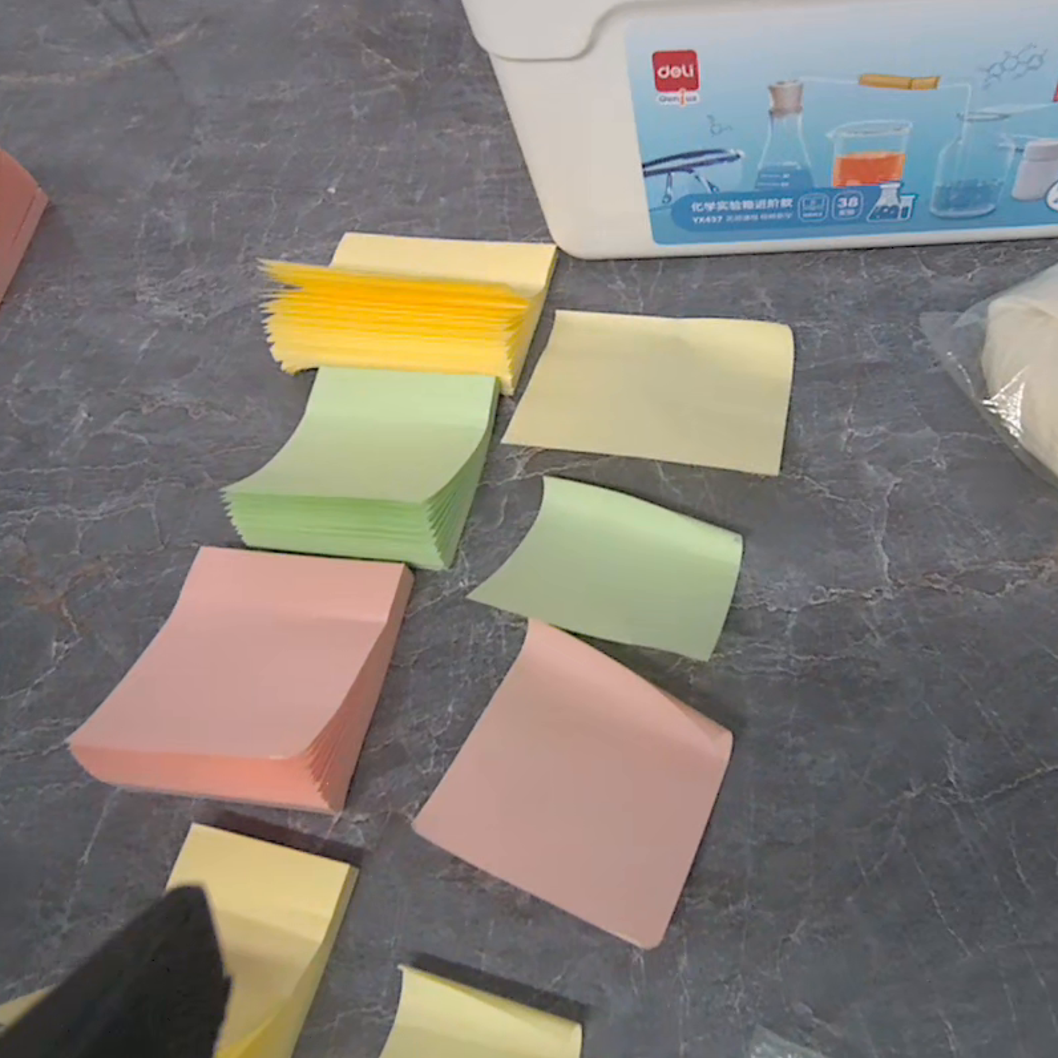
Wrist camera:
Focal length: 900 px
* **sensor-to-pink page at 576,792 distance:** 27.1 centimetres.
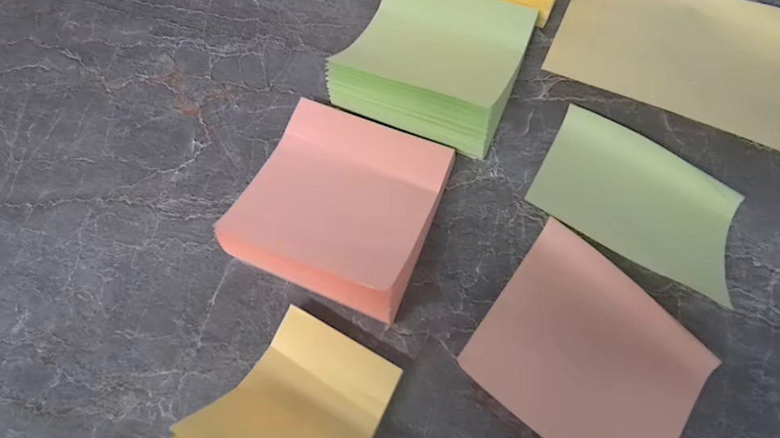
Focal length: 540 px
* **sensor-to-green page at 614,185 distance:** 23.0 centimetres.
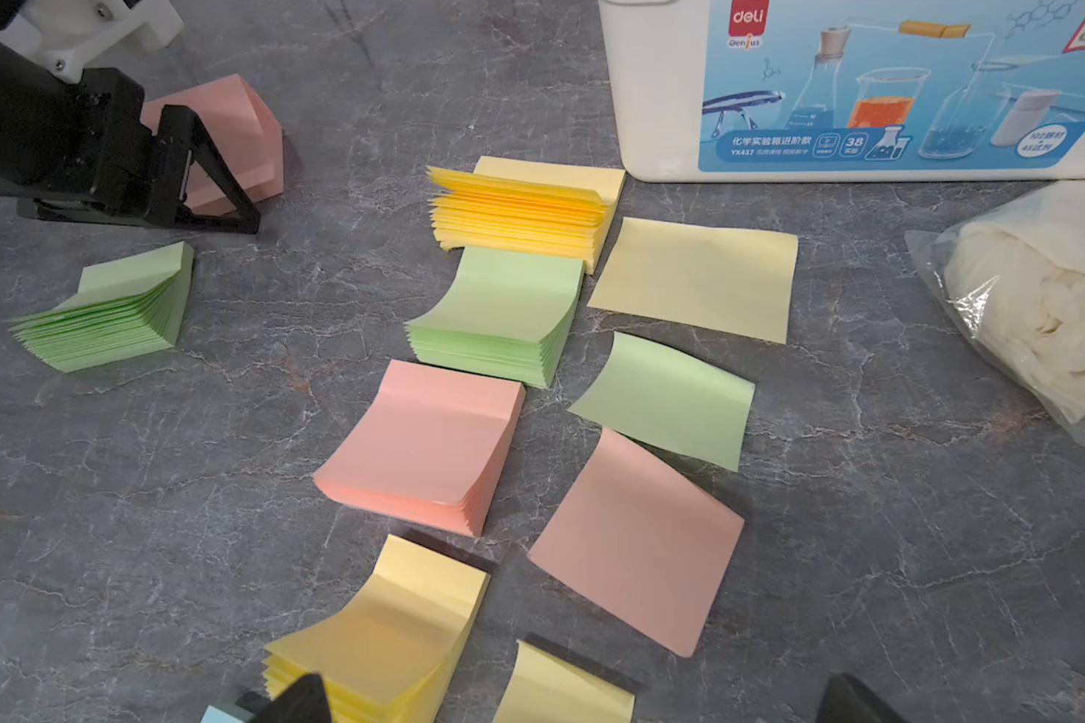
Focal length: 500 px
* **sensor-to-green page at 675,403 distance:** 24.6 centimetres.
